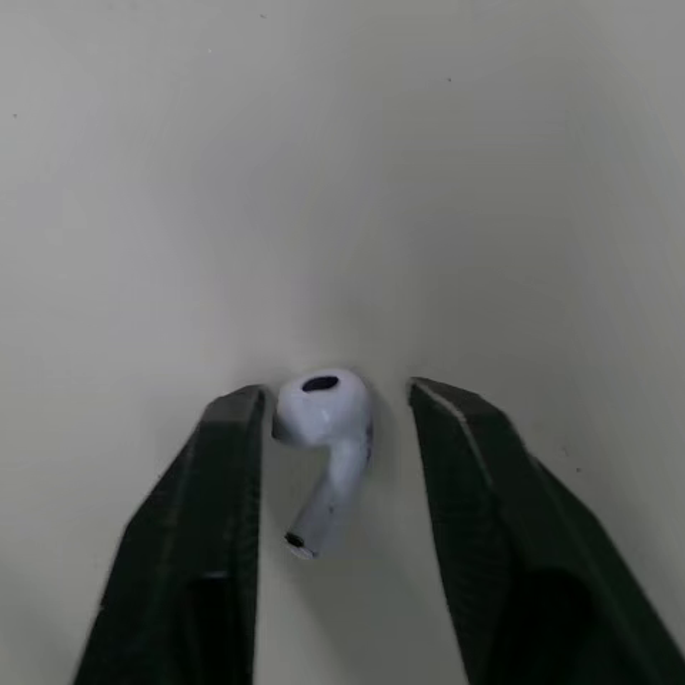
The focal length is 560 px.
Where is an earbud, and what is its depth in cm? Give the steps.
Location: (327, 417)
Edges: (313, 557), (326, 369)
Apparent size = √((326 - 313)² + (557 - 369)²) = 188 px
True size ≈ 3.1 cm
Distance from the camera = focal length · true size / apparent size = 560 · 3.1 / 188 = 9.2 cm
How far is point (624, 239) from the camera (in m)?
0.087
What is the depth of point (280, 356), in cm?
10.4
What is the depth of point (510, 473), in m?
0.067
